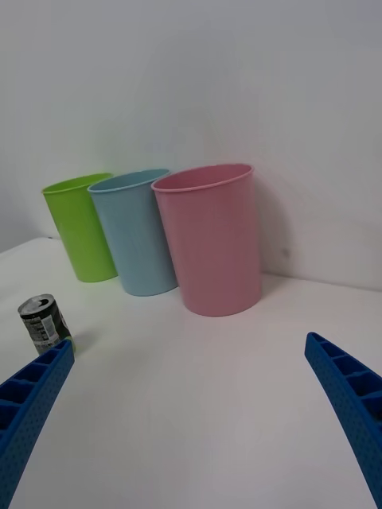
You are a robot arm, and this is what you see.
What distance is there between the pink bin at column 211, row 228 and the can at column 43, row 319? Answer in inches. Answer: 10.9 inches.
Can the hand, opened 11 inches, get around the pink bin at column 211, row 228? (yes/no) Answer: Yes.
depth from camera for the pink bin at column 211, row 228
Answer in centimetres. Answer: 45.5 centimetres.
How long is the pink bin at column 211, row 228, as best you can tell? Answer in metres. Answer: 0.263 metres.
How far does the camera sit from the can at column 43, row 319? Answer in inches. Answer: 17.7 inches.
